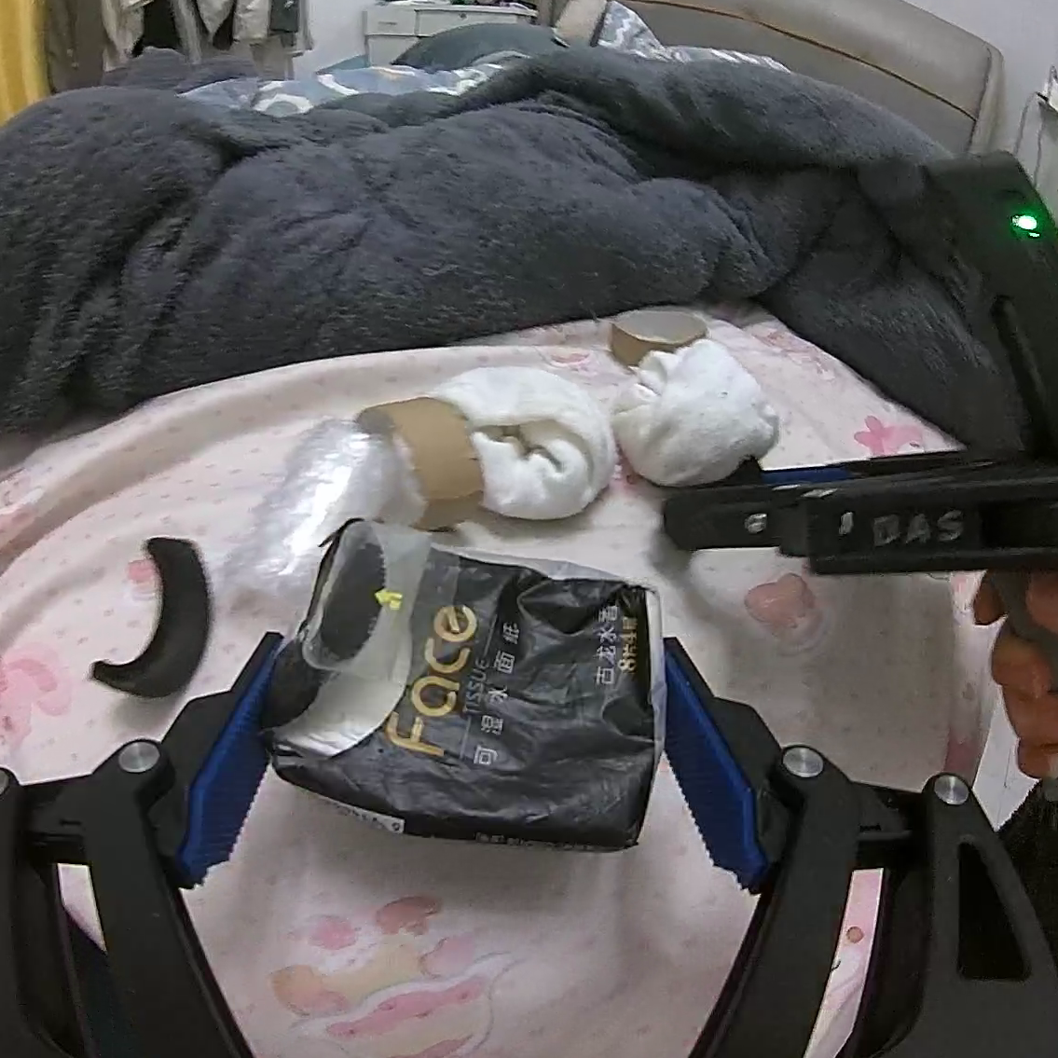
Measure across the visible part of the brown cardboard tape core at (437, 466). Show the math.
Actual size ~ 4.2 cm
Endpoints: (401, 402), (466, 518)
Apparent size = sqrt((466 - 401)**2 + (518 - 402)**2) = 133 px
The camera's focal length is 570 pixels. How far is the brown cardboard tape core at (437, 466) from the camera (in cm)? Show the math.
Depth = focal length * actual size / apparent size = 570 * 4.2 / 133 = 18.0 cm
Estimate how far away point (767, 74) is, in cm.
28.5
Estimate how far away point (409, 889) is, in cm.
11.5
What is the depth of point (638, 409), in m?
0.214
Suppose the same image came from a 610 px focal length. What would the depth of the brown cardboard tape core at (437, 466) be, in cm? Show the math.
Depth = focal length * actual size / apparent size = 610 * 4.2 / 133 = 19.3 cm
